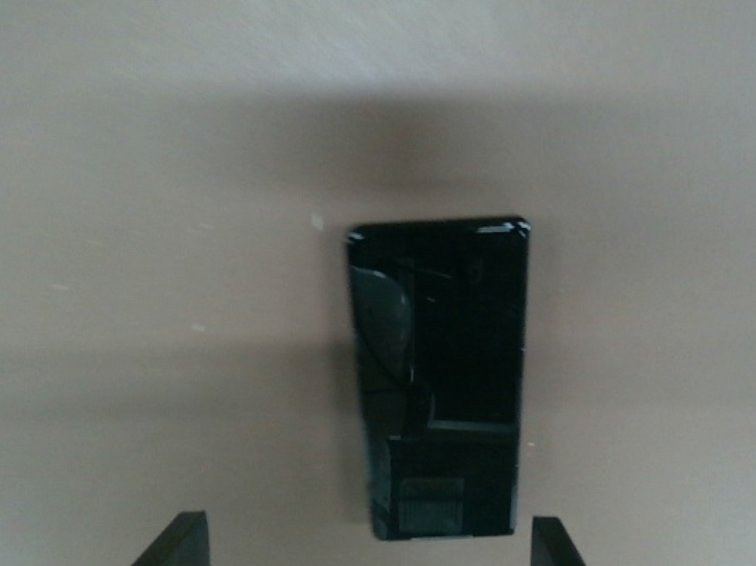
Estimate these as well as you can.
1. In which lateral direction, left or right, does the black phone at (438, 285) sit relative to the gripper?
right
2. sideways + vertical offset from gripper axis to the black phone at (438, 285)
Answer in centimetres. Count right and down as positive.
2.2, -7.0
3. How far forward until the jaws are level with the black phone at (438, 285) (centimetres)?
6.2
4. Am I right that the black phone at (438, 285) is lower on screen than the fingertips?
no
